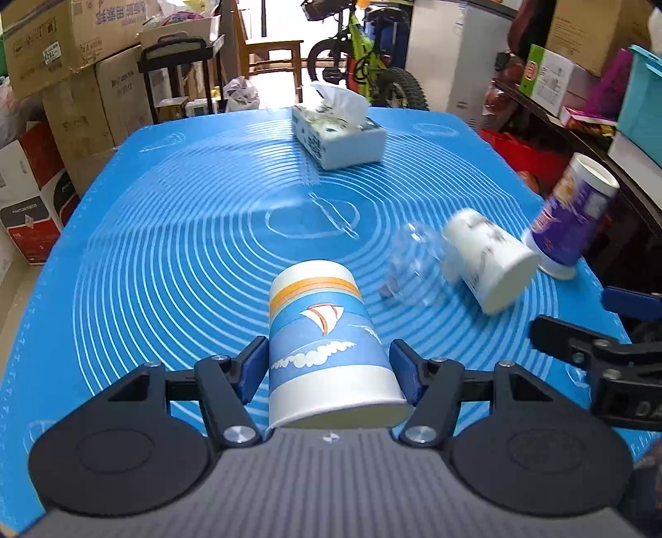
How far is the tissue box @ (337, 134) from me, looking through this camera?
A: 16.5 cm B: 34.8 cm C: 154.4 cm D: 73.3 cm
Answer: B: 34.8 cm
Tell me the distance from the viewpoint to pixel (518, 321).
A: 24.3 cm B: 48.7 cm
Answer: A: 24.3 cm
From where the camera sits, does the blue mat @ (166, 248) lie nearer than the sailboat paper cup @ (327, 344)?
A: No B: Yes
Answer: A: No
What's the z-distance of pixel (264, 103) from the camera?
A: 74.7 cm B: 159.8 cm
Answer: B: 159.8 cm
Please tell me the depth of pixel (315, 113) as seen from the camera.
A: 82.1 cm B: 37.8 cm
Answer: B: 37.8 cm
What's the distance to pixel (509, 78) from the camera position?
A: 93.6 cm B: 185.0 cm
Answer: A: 93.6 cm
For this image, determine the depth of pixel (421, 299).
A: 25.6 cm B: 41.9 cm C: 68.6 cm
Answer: A: 25.6 cm
